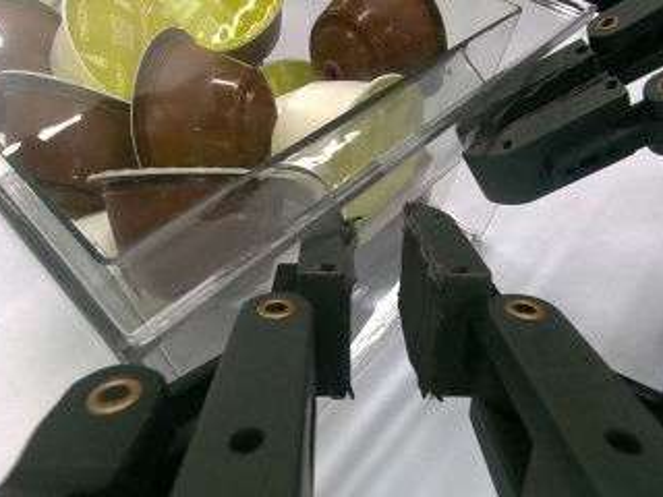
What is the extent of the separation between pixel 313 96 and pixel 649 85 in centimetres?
8.7

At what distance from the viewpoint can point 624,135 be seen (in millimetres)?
107

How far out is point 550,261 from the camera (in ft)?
0.706

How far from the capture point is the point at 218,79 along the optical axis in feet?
0.413

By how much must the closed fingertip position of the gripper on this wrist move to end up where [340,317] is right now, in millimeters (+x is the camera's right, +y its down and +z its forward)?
(-12, 10, -32)

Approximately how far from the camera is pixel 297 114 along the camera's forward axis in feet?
0.436

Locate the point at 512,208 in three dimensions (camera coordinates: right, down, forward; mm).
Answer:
(97, -22, 236)

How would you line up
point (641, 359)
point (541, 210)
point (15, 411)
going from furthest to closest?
point (541, 210)
point (641, 359)
point (15, 411)

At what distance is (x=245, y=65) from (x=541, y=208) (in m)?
0.175

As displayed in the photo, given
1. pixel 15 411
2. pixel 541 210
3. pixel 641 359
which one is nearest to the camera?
pixel 15 411

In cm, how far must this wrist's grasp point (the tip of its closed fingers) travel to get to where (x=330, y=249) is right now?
2.7

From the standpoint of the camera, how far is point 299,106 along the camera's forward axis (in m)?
0.135

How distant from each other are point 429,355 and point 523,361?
23mm

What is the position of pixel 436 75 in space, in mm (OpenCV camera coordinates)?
(29, -48, 124)

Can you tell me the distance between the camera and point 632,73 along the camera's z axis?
13.4 cm

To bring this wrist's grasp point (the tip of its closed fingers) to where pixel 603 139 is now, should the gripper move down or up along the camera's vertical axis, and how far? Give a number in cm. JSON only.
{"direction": "up", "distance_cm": 2.9}

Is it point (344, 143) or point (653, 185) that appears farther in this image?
point (653, 185)

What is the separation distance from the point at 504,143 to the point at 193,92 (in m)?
0.084

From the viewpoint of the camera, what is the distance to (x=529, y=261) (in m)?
0.215

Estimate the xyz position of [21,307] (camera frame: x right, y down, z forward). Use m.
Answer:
(-0.127, 0.024, 0.188)

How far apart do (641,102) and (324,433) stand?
14.1 cm

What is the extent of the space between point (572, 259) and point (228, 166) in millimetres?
176

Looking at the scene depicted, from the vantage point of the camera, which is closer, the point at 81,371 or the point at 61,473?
the point at 61,473

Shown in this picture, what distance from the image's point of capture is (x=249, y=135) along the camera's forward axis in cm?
12.6

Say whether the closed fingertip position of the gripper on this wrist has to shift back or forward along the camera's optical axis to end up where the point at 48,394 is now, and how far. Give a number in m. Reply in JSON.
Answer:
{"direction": "forward", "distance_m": 0.056}

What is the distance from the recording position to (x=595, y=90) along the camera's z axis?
0.108m

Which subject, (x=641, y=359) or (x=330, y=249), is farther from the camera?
(x=641, y=359)
